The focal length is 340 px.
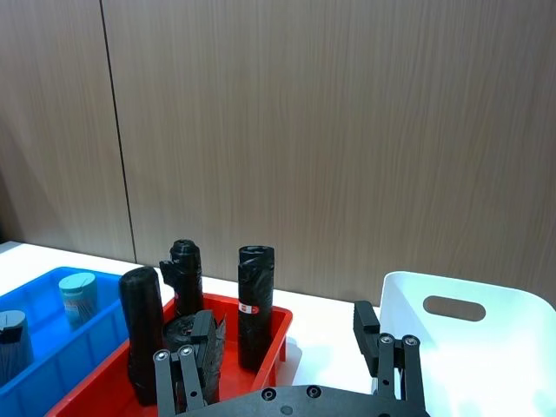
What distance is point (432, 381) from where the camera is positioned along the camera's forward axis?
44.4 cm

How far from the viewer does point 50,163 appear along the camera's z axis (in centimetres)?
72.9

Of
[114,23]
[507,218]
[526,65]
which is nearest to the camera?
[526,65]

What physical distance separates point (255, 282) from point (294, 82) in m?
0.313

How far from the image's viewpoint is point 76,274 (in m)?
0.519

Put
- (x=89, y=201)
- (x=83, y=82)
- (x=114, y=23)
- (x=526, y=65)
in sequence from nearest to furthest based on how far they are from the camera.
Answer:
(x=526, y=65) < (x=114, y=23) < (x=83, y=82) < (x=89, y=201)

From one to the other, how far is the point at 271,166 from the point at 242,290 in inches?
9.36

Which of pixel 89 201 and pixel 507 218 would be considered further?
pixel 89 201

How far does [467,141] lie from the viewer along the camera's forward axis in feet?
1.583

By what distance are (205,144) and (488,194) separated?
46.1cm

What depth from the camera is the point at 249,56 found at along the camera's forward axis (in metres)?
0.542

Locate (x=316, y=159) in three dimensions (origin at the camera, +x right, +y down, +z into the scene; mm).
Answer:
(65, -81, 558)

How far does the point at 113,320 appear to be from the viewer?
1.561ft

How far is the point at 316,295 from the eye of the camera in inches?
25.01

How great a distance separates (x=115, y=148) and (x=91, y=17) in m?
0.230

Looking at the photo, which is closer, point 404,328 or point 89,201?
point 404,328

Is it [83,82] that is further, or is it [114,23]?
[83,82]

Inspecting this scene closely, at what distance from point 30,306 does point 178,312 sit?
0.824ft

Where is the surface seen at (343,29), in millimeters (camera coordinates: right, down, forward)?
(97, -260, 490)

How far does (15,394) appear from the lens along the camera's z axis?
34.4cm

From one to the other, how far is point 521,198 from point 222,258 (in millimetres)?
506

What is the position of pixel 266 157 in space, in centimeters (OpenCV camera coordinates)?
(-1.7, -8.8, 58.5)

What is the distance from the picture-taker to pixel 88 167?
27.71 inches
